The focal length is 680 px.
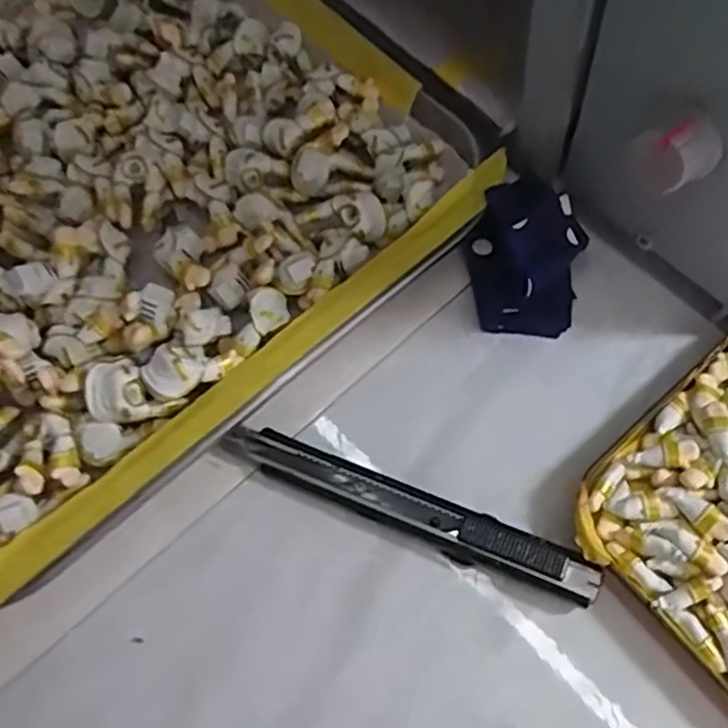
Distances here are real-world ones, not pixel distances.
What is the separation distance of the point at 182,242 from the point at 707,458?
0.202m

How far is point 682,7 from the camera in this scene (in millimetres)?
190

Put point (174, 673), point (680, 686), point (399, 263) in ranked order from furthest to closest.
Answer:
point (399, 263) → point (174, 673) → point (680, 686)

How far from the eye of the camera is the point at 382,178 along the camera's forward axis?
0.905 ft

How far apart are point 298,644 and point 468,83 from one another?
0.224m

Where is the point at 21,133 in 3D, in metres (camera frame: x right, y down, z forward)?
(-0.136, -0.092, 0.298)

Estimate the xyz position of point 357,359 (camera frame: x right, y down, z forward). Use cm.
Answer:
(-0.2, -0.1, 25.1)

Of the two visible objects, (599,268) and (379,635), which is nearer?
(379,635)

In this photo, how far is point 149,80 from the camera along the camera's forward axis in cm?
30.7

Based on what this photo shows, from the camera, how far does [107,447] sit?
0.241m

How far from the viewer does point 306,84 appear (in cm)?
29.6

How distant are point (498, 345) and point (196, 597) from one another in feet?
0.449

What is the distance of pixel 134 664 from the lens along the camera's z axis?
0.221 m

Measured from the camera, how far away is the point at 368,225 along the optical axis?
10.41 inches

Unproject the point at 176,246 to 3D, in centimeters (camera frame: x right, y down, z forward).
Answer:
(-6.8, -4.3, 26.6)

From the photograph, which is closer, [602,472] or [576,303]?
[602,472]

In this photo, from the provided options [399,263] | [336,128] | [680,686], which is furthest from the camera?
[336,128]

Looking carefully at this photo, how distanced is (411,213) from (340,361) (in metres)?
0.064

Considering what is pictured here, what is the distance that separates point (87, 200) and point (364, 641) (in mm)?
200

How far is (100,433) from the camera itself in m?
0.240

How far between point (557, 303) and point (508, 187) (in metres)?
0.048

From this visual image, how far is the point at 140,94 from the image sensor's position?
305mm

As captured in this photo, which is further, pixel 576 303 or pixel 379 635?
pixel 576 303
